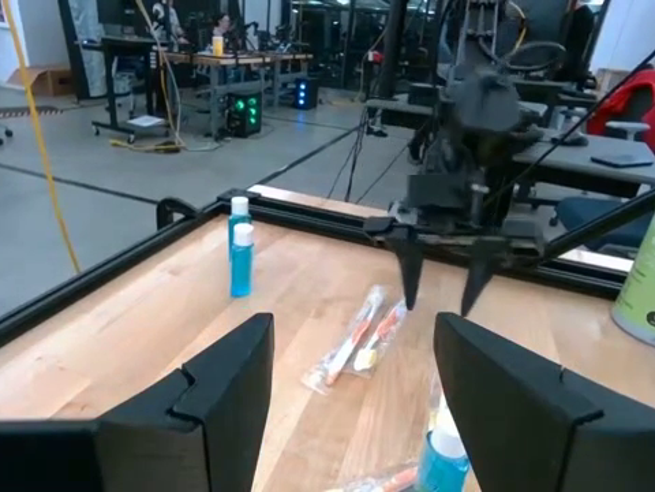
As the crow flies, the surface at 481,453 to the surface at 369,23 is 665.4 cm.
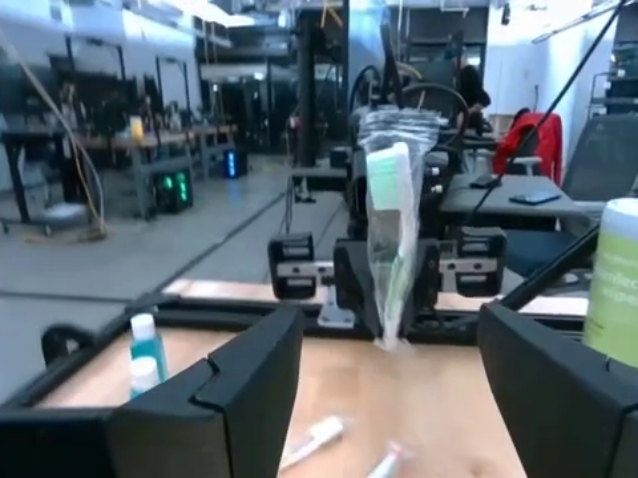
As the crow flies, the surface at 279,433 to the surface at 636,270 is 47.7 cm.
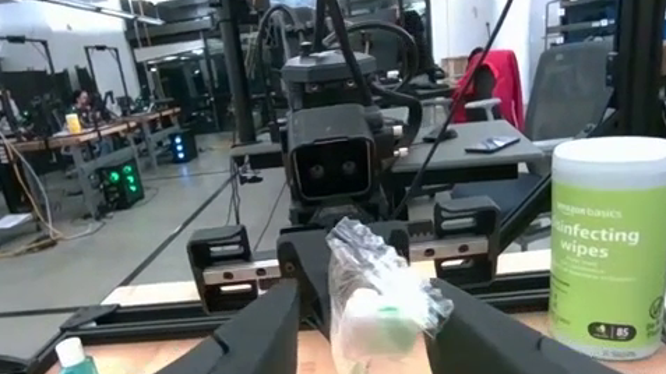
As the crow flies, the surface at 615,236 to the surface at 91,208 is 501.8 cm.
